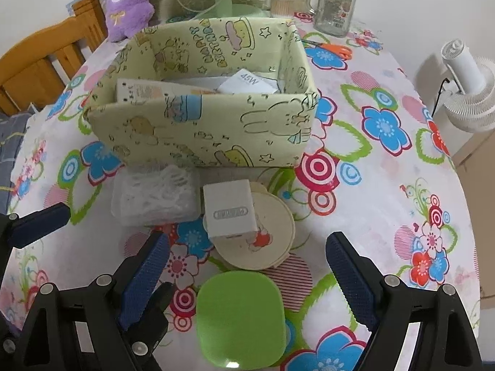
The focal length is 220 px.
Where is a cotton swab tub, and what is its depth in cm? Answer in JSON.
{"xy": [283, 0], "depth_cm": 36.7}
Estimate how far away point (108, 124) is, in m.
0.159
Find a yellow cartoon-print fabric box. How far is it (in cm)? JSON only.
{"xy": [205, 132], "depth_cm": 17.3}
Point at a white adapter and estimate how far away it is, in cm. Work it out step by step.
Location: (229, 212)
Edges: (225, 182), (233, 238)
Size in pixels = √((233 − 225)² + (238 − 182)²) = 57 px
Physical size ≈ 4.7 cm
Depth = focal length × physical size ÷ size in pixels = 220 × 4.7 ÷ 57 = 18.1 cm
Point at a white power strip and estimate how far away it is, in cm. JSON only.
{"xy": [148, 91], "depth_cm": 19.2}
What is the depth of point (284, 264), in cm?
18.3
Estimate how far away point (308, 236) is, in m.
0.195
